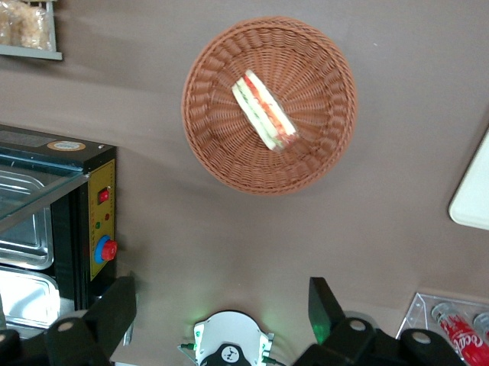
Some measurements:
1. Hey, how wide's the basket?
About 29.0 cm, judging by the image.
